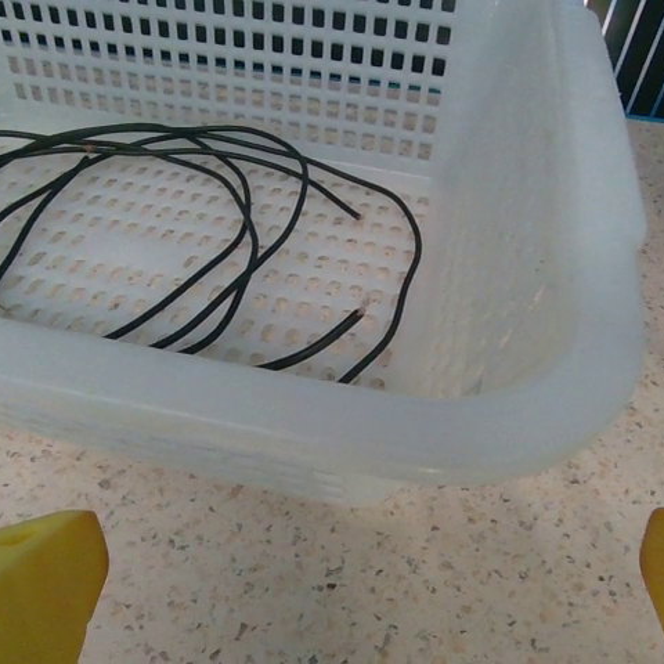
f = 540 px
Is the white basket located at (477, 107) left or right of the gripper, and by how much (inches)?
right by 2.1 inches

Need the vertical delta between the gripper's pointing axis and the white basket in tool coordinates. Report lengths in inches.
up by 2.2 inches

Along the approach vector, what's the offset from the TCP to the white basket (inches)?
8.4 inches

